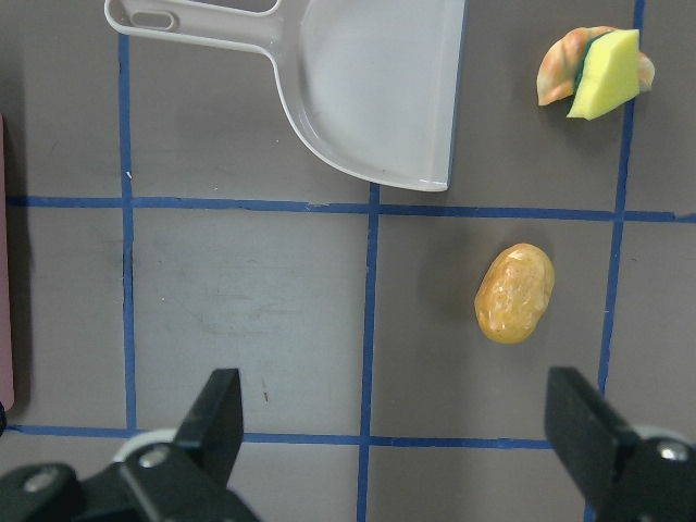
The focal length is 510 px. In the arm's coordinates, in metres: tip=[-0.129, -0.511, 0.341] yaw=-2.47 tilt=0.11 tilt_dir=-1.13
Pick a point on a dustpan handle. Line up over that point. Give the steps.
Dustpan handle: at (179, 21)
Where the gripper would land: (368, 265)
Error right in the picture ~ -0.150 m
Error up in the picture ~ 0.207 m
Picture right, in the arm's axes = (cos(yaw), sin(yaw)) = (cos(-2.47), sin(-2.47)) = (-0.783, -0.622)
Picture up, in the arm's axes = (-sin(yaw), cos(yaw)) = (0.622, -0.783)
Move = error right * picture right + error up * picture up = -0.150 * (-0.783, -0.622) + 0.207 * (0.622, -0.783) = (0.246, -0.069) m
Goal = tip + move = (-0.129, -0.511) + (0.246, -0.069) = (0.117, -0.580) m
Length of the move = sqrt(0.246**2 + (-0.069)**2) = 0.255 m
Lined up before the move (within 0.02 m)? 0.255 >= 0.02, so no
